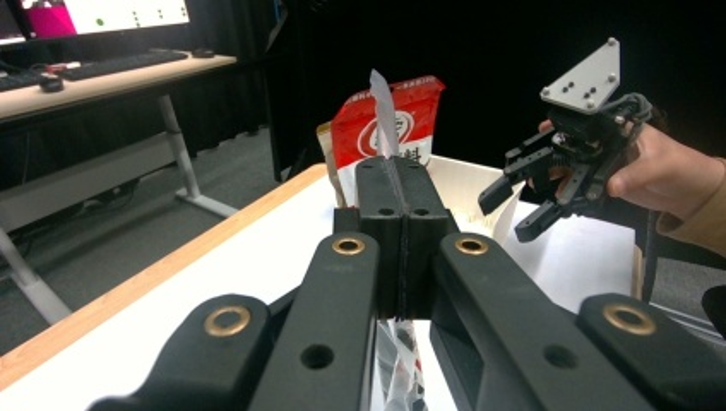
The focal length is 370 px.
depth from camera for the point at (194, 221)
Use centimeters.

The z-distance from the camera to the point at (194, 221) is 182.8 centimeters.

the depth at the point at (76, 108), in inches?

The point at (76, 108) appears at a camera distance of 39.3 inches.

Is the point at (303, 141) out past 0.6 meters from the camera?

Yep

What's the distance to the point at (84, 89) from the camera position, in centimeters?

In this image, the depth of the point at (84, 89) is roughly 109.3 centimeters.

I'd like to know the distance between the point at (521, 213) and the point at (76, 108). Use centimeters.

Measured point to point, the point at (521, 213) and the point at (76, 108) are 113.9 centimeters apart.

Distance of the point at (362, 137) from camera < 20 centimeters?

Nope

